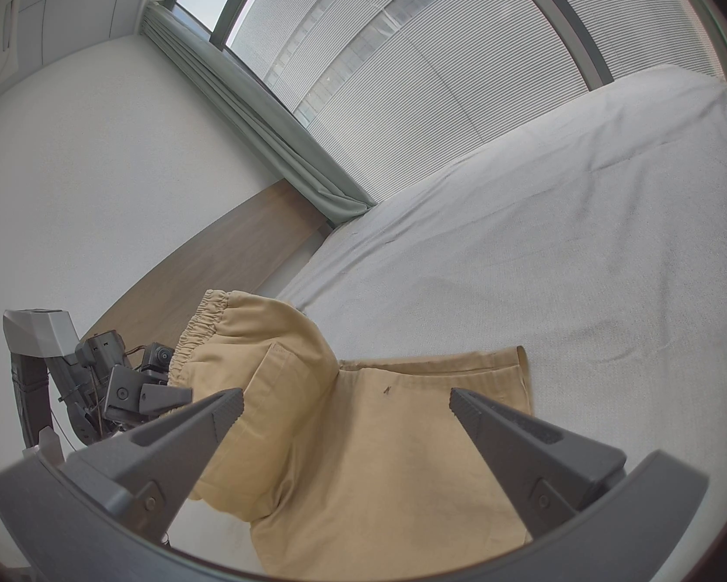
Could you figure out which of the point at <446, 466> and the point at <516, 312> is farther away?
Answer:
The point at <516, 312>
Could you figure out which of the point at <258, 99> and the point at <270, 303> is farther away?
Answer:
The point at <258, 99>
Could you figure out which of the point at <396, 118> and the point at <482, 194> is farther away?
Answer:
The point at <396, 118>
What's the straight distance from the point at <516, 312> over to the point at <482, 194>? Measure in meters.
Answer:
0.354 m
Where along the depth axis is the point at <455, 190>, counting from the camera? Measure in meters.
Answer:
0.579 m
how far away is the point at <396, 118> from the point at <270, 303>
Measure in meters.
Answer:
1.154 m
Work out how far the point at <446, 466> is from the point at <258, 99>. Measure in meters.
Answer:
1.549 m
